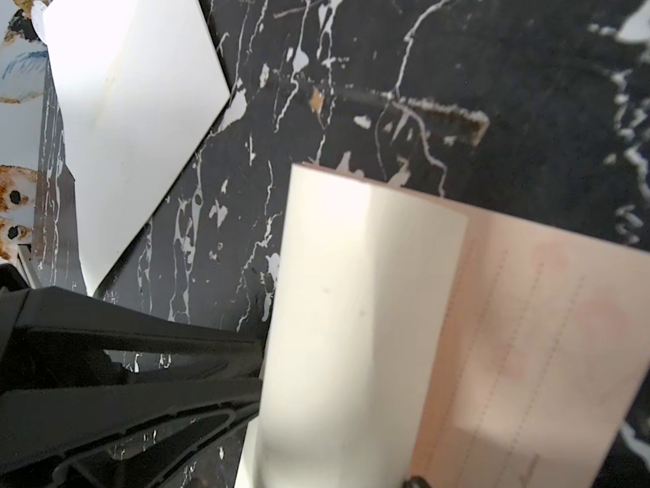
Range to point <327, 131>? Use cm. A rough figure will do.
13cm
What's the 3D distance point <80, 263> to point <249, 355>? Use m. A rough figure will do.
0.27m
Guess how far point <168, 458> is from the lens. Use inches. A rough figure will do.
5in
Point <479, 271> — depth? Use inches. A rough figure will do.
4in
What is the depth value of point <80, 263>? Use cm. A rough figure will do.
33cm
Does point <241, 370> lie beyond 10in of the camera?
nope
